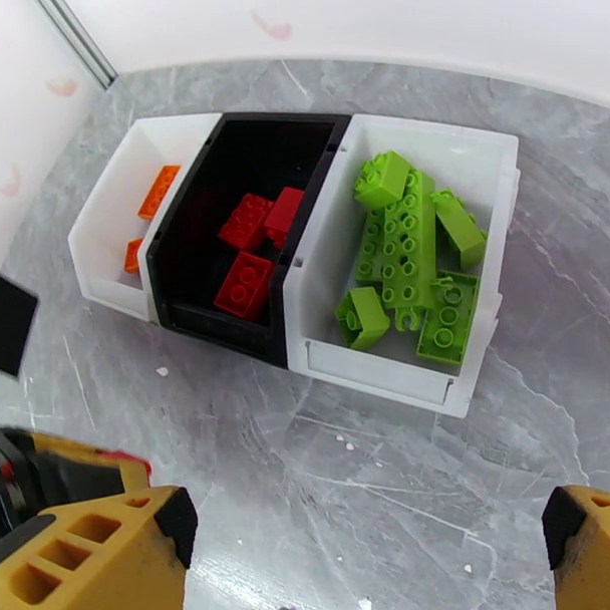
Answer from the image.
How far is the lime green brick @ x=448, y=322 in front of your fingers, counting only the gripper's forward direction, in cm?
19.2 centimetres.
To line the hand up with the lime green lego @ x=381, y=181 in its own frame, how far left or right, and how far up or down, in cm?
Right 0.8 centimetres, up 3.4 centimetres.
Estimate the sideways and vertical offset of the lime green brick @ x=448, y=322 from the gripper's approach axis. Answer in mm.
Right 55 millimetres, down 56 millimetres.
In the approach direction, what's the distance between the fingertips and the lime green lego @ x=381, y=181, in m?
0.223 metres.
